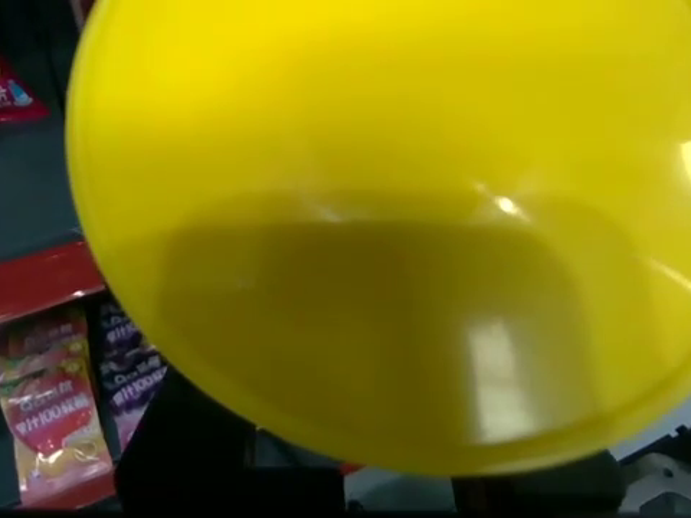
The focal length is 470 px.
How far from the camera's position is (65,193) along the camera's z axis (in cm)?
32.9

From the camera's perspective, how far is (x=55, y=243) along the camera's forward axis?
29.8 centimetres

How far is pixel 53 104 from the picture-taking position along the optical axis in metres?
0.41

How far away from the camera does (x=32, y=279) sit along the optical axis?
29.6cm

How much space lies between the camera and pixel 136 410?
24.61 inches

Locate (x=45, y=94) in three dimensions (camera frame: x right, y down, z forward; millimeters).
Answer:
(-286, -158, 421)

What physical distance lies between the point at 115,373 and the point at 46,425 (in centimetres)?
11.0

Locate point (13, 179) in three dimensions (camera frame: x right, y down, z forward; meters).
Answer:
(-0.256, -0.062, 0.337)

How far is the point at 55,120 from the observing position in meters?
0.39

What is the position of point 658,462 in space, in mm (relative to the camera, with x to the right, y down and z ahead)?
(267, 175, 418)

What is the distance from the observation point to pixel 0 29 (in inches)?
17.72

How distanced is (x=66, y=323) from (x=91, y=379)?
0.391 feet

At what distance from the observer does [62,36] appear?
475mm

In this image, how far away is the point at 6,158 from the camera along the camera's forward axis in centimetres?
35.3
